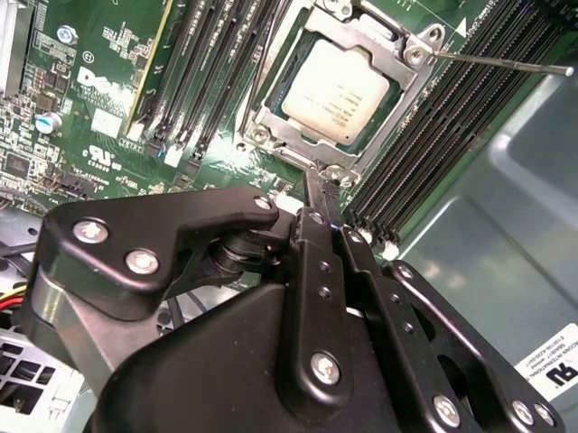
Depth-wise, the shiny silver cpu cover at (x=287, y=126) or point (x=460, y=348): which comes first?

point (x=460, y=348)

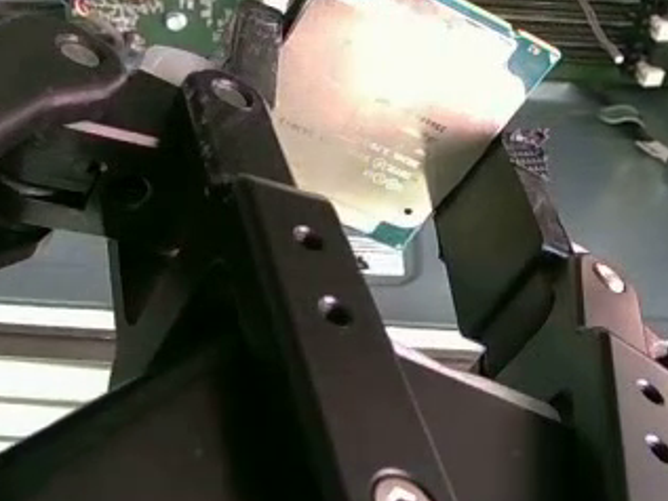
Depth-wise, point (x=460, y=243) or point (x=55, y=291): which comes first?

point (x=460, y=243)

